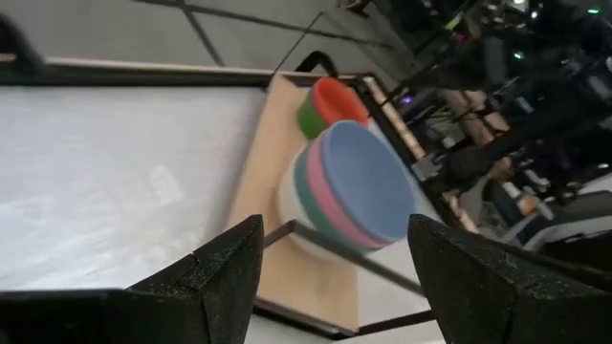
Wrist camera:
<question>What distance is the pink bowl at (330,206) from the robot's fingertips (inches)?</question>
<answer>It's 7.5 in.</answer>
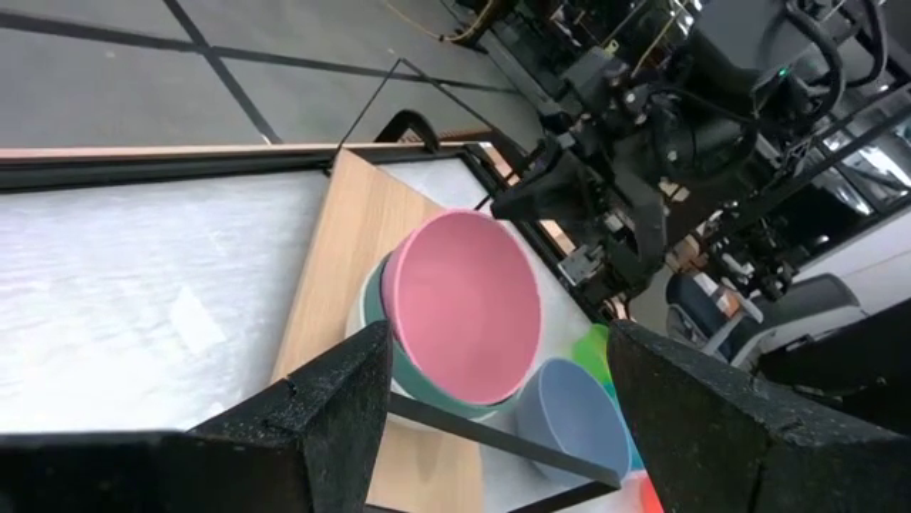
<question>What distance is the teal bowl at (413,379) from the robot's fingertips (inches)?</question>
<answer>It's 8.0 in.</answer>
